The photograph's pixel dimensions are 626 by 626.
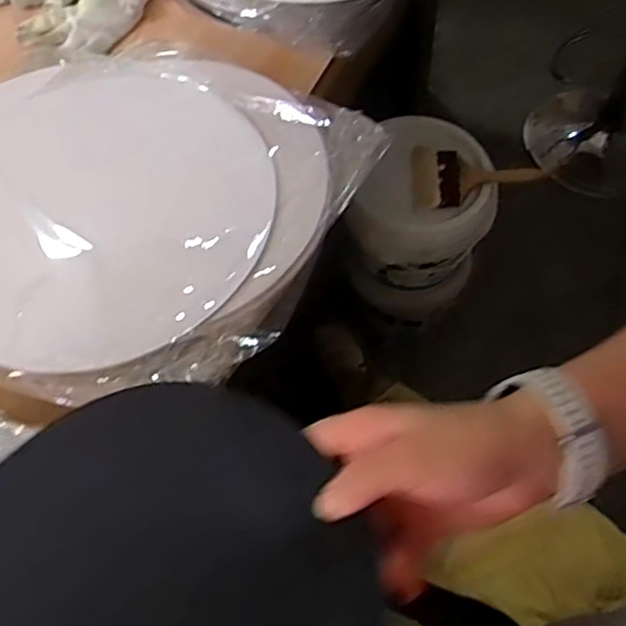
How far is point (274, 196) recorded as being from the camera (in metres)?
0.54

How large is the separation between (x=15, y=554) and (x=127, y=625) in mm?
104

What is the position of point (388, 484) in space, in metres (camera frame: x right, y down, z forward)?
(0.035, 0.075, 0.301)

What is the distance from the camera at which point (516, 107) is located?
1689 millimetres

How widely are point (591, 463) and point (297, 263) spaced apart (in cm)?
27.5

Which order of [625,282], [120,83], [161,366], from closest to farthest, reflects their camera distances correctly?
[161,366]
[120,83]
[625,282]

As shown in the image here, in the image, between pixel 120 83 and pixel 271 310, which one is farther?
pixel 120 83

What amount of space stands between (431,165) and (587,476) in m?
0.76

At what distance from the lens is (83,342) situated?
1.575 feet

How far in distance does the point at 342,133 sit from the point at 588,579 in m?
0.41

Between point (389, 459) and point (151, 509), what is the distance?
13.03 inches

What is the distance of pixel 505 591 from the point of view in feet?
1.64

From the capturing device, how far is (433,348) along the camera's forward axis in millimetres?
1570

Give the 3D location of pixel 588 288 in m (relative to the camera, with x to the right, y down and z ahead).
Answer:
(0.630, -0.061, 1.429)

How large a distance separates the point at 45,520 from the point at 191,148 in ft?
1.07

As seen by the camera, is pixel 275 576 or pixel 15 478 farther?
pixel 275 576

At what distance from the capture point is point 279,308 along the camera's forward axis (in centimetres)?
50.4

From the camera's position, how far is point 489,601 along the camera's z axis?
1.646ft

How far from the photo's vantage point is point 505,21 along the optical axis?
5.087 feet

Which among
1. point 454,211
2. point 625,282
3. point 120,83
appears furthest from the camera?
point 625,282

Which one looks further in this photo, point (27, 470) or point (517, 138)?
point (517, 138)

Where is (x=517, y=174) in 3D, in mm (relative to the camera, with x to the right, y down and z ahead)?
(317, -217, 943)

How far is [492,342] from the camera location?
5.067ft
